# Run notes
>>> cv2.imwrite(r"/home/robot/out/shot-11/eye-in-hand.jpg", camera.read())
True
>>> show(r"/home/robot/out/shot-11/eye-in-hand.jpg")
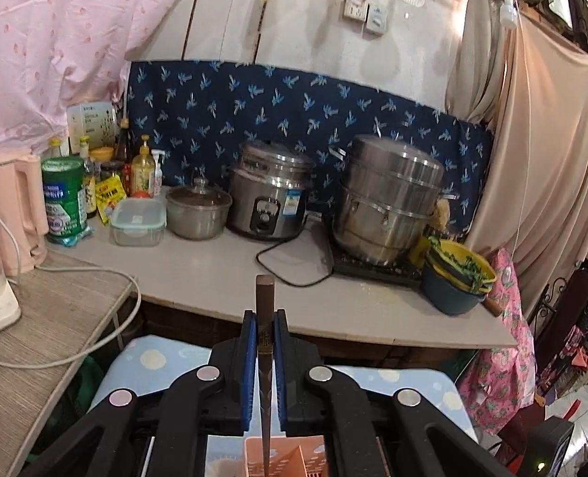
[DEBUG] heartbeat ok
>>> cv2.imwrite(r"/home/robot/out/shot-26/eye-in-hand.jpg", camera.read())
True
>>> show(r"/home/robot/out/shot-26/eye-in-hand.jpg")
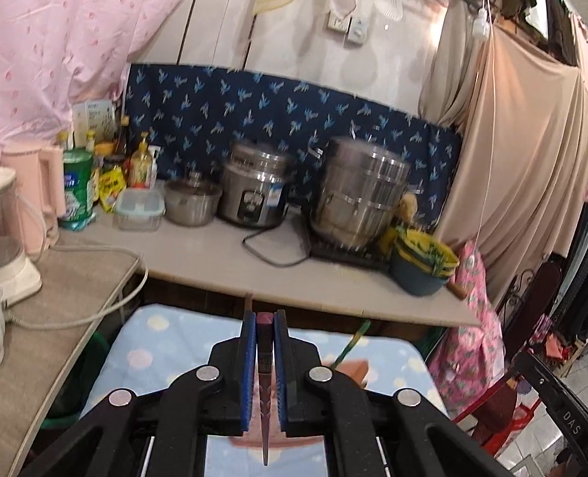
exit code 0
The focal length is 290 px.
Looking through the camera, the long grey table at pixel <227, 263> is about 28.8 inches away.
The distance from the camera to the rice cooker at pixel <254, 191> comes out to 34.2 inches.
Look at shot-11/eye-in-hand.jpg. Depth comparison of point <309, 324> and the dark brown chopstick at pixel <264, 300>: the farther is point <309, 324>.
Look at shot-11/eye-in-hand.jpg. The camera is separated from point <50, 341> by 11.8 inches.
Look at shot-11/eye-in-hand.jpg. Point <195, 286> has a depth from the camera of 22.9 inches.
